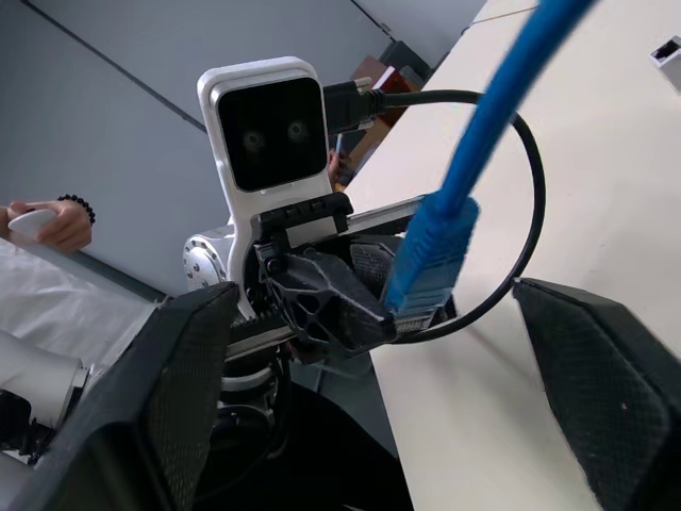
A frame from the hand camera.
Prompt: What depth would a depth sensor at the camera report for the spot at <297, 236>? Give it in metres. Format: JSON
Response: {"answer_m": 0.161}

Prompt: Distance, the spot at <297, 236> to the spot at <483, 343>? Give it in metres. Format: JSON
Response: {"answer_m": 0.167}

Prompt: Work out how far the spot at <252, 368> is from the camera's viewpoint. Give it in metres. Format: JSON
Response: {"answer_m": 0.310}

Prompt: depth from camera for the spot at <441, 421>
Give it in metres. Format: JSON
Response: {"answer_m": 0.269}

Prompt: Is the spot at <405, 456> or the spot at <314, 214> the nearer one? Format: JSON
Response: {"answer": "spot at <314, 214>"}

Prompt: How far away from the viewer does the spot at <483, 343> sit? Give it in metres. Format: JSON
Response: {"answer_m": 0.271}

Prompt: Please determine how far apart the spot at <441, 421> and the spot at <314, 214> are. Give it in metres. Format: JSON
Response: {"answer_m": 0.177}

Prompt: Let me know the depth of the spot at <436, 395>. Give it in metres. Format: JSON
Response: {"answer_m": 0.283}

